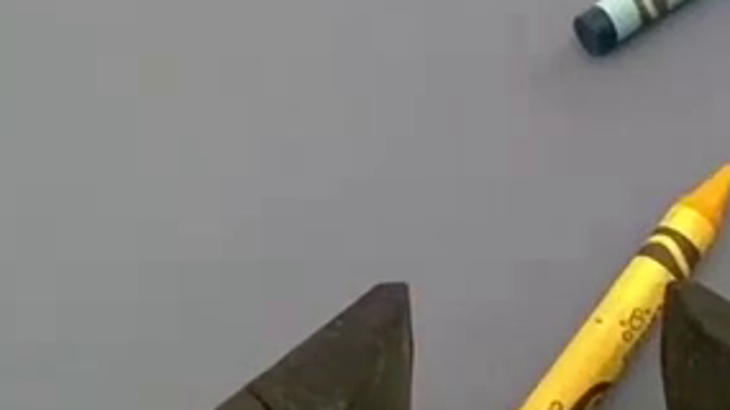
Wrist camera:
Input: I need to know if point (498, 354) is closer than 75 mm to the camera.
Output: no
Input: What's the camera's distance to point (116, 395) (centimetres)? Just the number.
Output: 14.7
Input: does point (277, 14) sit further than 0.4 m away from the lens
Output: no
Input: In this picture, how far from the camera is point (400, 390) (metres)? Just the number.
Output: 0.093
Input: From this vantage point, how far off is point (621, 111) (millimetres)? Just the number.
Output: 149
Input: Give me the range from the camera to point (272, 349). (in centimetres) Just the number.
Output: 14.4
